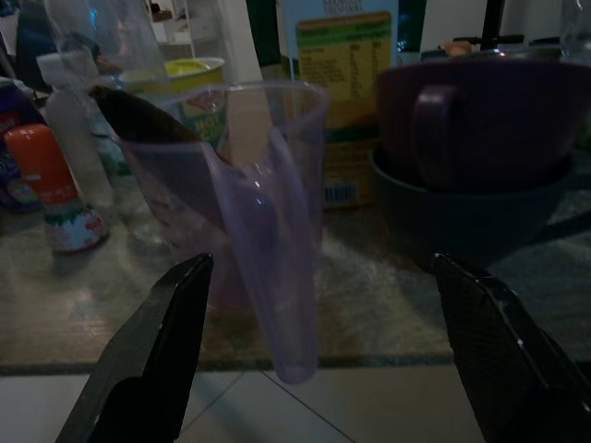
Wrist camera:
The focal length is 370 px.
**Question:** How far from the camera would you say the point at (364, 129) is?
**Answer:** 26.9 cm.

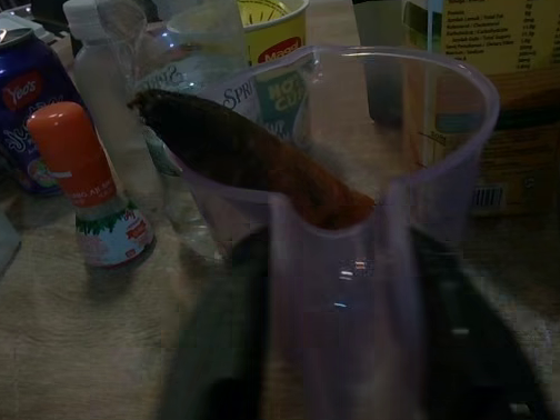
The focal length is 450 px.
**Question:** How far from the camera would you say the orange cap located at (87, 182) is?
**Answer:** 24.4 cm.

